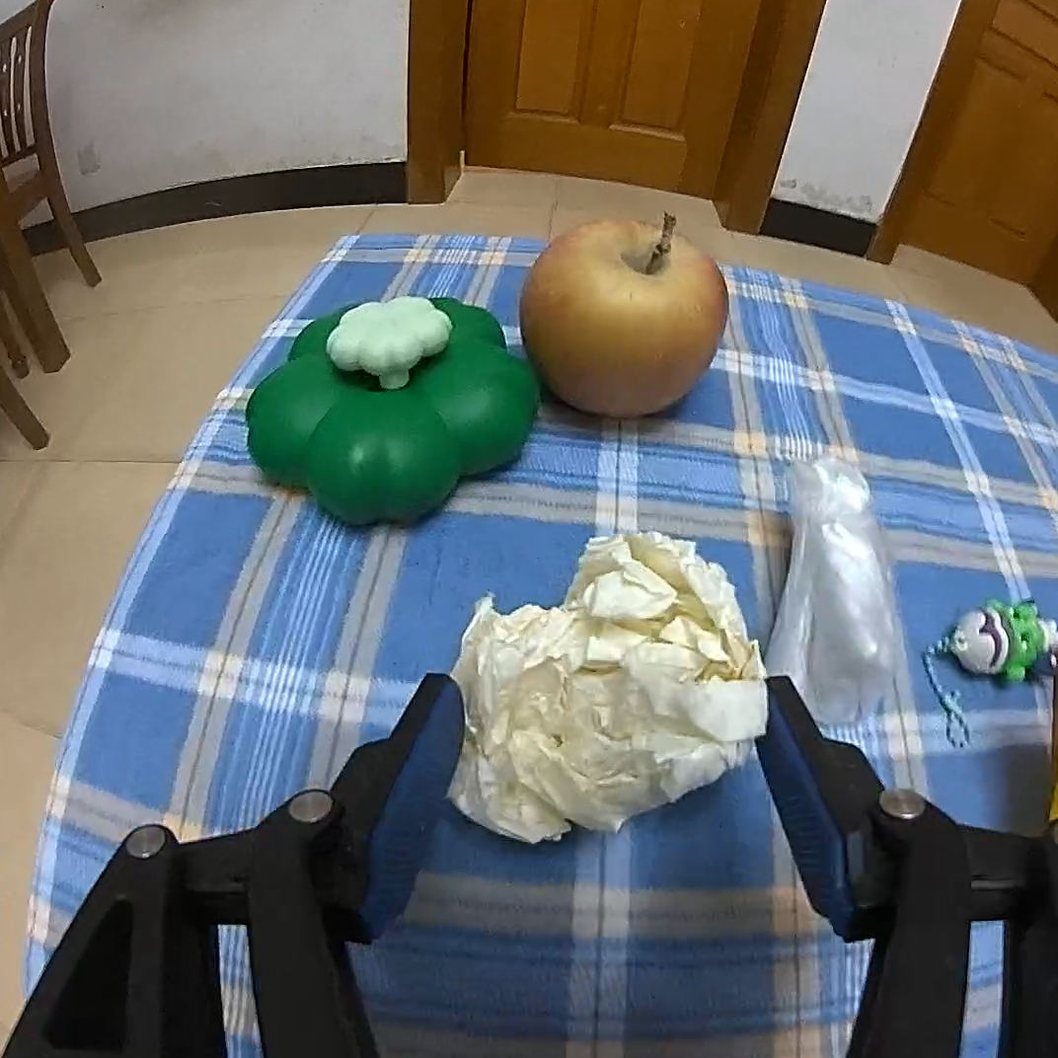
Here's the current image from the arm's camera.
The apple: how wide, in metres?
Answer:
0.067
Judging from the image, how far is the small toy keychain at (1003, 639) from the apple at (624, 313), in metres?
Answer:
0.153
What is the distance between the green flower-shaped lidded box at (388, 412) and the blue plaid tablecloth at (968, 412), measured point to point, in metres?
Answer:
0.253
